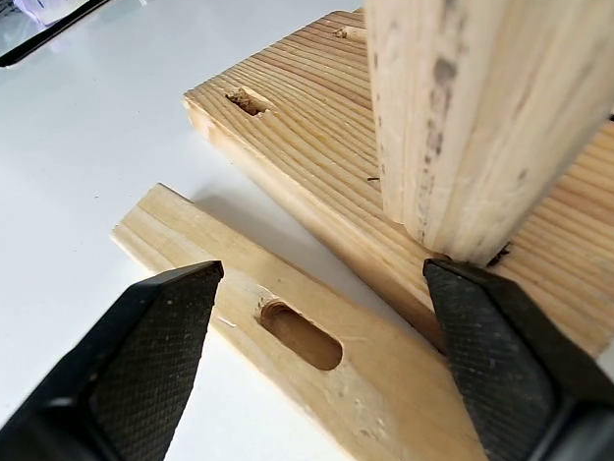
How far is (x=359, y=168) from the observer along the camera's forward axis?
0.131 meters

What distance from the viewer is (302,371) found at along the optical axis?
9.3cm

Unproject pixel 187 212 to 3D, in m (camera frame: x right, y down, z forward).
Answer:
(-0.058, -0.008, 0.147)

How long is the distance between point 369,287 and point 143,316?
0.091 metres

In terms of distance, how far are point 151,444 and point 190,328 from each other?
0.084ft

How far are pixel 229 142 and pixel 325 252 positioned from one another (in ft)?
0.287

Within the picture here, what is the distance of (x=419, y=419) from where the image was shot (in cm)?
8.1

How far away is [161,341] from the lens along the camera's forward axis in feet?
0.214

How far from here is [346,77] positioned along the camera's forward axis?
175 mm

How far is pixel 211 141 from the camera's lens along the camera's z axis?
7.95 inches

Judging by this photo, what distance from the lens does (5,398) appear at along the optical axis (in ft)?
0.402

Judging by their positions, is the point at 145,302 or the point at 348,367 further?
the point at 348,367

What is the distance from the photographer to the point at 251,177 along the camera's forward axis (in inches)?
6.96

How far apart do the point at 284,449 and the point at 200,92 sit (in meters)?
0.198

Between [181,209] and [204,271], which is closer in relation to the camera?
[204,271]

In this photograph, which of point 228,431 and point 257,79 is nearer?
point 228,431

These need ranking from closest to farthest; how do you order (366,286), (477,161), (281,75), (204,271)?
1. (477,161)
2. (204,271)
3. (366,286)
4. (281,75)

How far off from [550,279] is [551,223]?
2.1cm

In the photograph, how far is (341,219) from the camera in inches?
4.61

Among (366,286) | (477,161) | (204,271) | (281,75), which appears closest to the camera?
(477,161)

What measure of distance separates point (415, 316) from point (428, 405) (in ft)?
0.104

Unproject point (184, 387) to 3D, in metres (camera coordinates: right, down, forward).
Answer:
(-0.031, 0.040, 0.074)

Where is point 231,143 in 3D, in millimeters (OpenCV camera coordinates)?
(-42, -49, 171)
